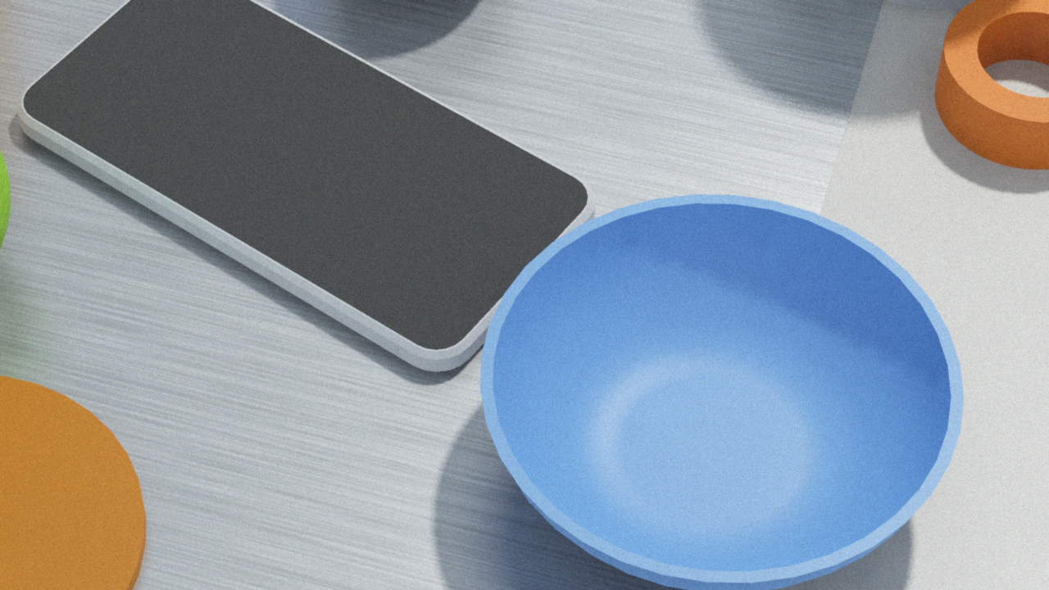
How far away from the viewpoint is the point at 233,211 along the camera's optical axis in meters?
0.677

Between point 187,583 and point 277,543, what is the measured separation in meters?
0.024

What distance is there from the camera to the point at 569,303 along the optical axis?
2.112ft

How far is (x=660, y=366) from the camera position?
65.2 cm

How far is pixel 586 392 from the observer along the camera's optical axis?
0.644 meters

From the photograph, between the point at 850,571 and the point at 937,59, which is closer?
the point at 850,571

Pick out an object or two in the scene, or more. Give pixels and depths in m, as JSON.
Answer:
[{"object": "bowl", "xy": [721, 392], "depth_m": 0.647}]

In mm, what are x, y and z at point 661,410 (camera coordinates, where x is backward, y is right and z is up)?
(-644, 34, -29)

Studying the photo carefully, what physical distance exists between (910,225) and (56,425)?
229 mm

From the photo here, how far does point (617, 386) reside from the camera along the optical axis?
2.127ft

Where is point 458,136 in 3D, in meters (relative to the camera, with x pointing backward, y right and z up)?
(-0.694, -0.018, 0.042)

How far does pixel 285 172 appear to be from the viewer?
0.686m

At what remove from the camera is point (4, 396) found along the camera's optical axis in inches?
25.40

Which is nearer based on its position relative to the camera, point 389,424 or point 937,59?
point 389,424

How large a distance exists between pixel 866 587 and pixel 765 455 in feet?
0.137

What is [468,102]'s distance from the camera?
713mm

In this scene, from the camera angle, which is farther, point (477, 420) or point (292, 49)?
point (292, 49)

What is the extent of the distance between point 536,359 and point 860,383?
0.265 feet
